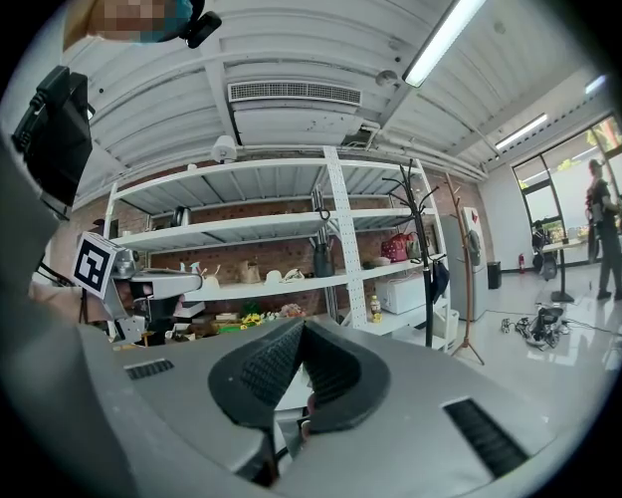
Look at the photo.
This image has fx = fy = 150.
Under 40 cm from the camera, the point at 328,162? no
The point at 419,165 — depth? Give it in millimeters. Somewhere near 1204 mm.
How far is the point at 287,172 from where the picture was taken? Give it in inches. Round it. 43 in from the camera.
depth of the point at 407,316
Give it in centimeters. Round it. Roughly 102 cm from the viewpoint.
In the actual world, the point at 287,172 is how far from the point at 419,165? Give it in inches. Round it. About 51 in apart.
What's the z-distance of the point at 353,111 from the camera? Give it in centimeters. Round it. It's 121 cm away.
